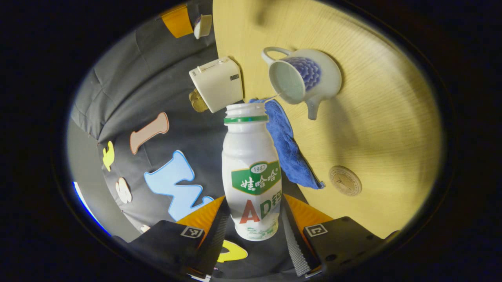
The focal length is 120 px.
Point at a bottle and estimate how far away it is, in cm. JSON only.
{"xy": [250, 158], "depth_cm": 8.6}
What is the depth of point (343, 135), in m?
0.174
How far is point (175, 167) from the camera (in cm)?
44.4
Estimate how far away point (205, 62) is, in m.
0.528
